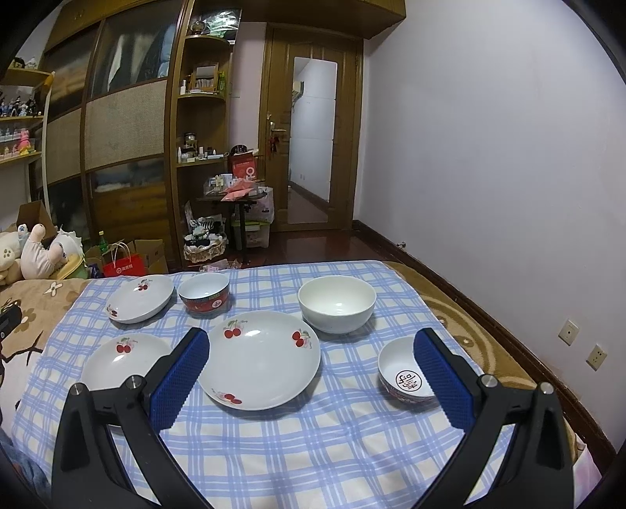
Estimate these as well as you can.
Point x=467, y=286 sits 1.14 m from the camera.
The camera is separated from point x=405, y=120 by 1.46 m.
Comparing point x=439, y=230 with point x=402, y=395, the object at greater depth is point x=439, y=230.
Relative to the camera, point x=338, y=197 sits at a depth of 2.25 m.
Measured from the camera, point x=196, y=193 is 1.49 m away.
